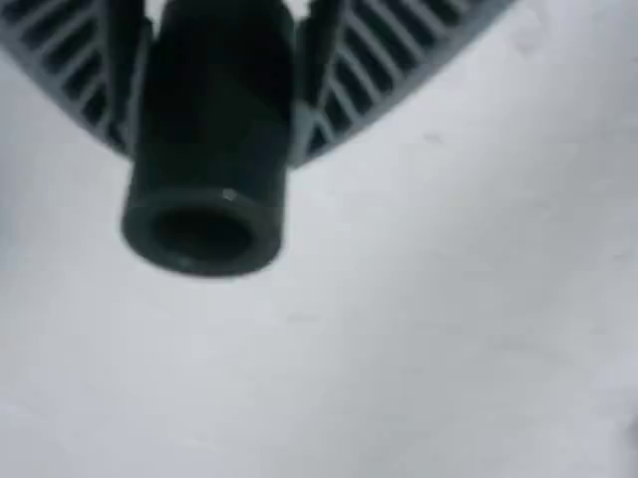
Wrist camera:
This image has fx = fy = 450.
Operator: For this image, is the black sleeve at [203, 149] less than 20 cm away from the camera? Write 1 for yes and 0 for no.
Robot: 1
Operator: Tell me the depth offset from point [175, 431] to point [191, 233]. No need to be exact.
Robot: -17 cm
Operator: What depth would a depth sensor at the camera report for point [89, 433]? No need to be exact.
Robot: 26 cm
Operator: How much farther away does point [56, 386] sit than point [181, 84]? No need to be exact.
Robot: 19 cm
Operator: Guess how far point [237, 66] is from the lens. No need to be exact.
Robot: 8 cm
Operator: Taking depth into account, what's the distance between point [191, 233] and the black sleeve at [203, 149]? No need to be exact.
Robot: 2 cm
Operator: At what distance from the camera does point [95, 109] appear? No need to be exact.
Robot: 8 cm
